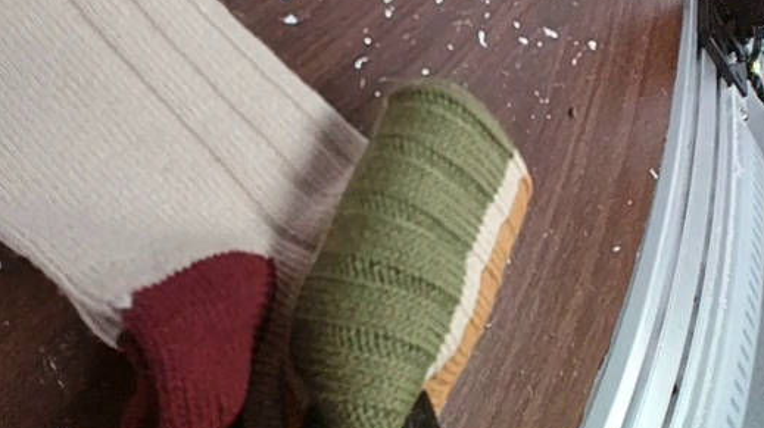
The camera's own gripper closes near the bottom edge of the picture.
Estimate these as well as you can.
[INFO] remaining end effector advance to the sock seen at <90, 108>: 28 millimetres
[INFO] the sock seen at <90, 108> left/right from fingers: left 61 millimetres
[INFO] tool-frame up/down offset to the sock seen at <90, 108>: up 56 millimetres
